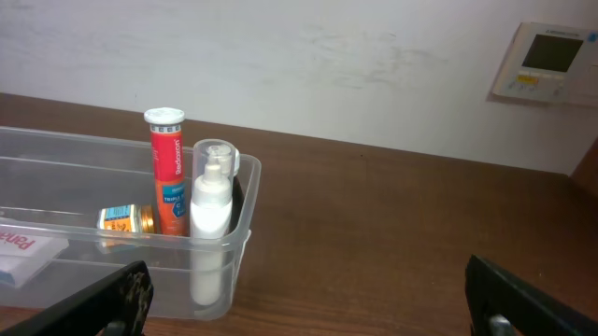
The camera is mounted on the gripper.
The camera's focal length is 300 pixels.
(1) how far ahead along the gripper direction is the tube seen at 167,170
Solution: 18.6 centimeters
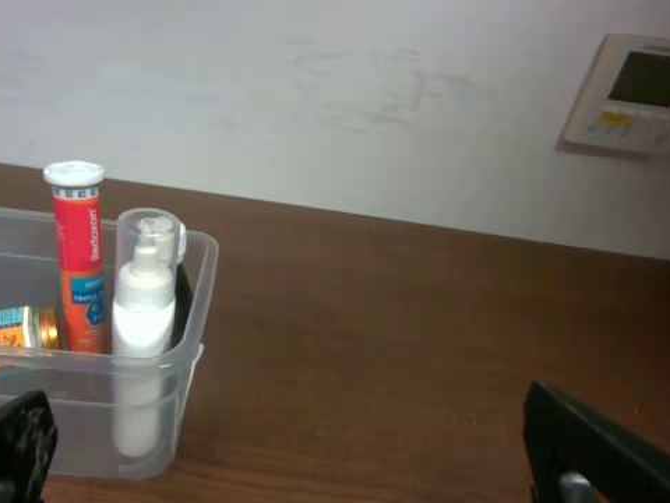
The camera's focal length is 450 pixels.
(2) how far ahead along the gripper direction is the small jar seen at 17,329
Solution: 16.6 centimeters
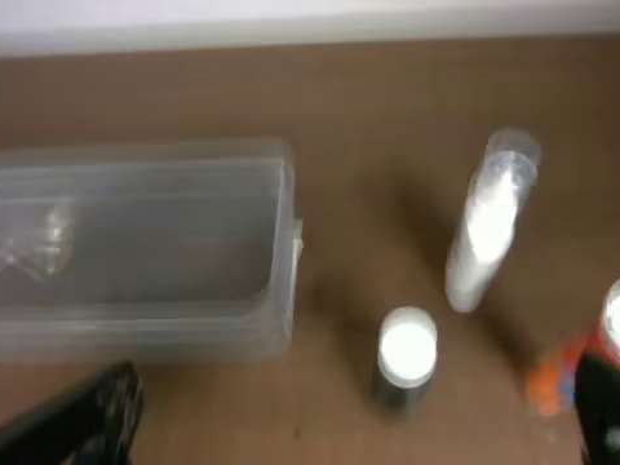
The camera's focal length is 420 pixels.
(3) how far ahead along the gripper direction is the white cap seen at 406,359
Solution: 9.1 centimeters
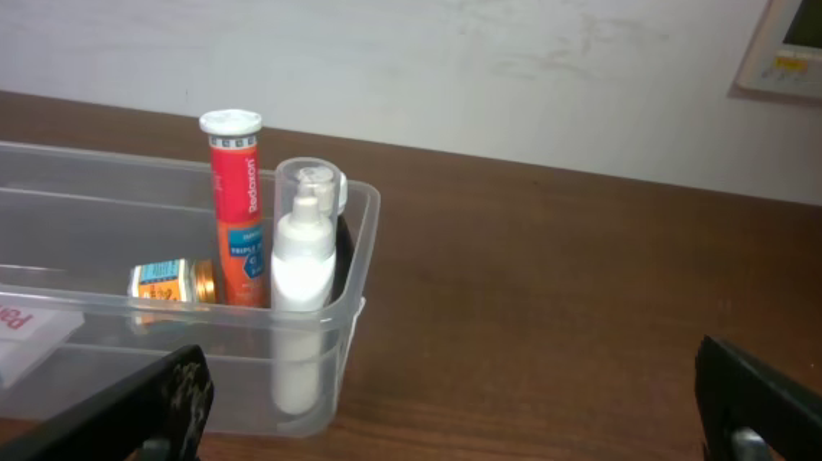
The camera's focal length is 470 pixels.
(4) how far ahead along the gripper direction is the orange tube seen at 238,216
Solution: 18.6 centimeters
